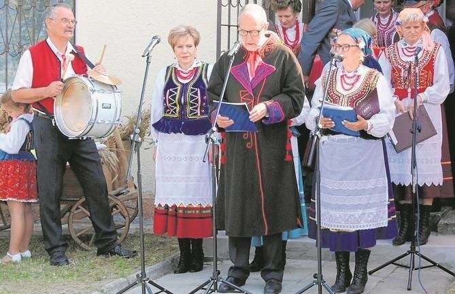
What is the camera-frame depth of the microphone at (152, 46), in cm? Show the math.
Opposite edges: (159, 35), (144, 57)
Real size across the view ≈ 17.2 cm
Apparent size = √((159 - 144)² + (57 - 35)²) = 27 px
Focal length ≈ 860 px
Distance from the camera = focal length · real size / apparent size = 860 · 17.2 / 27 = 547.9 cm
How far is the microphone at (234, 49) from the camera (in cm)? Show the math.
Opposite edges: (239, 41), (230, 57)
Real size across the view ≈ 11.7 cm
Apparent size = √((239 - 230)² + (57 - 41)²) = 18 px
Distance from the camera = focal length · real size / apparent size = 860 · 11.7 / 18 = 559.0 cm
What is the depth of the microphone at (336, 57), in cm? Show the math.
Opposite edges: (331, 56), (343, 56)
Real size across the view ≈ 7.5 cm
Apparent size = 343 - 331 = 12 px
Distance from the camera = focal length · real size / apparent size = 860 · 7.5 / 12 = 537.5 cm
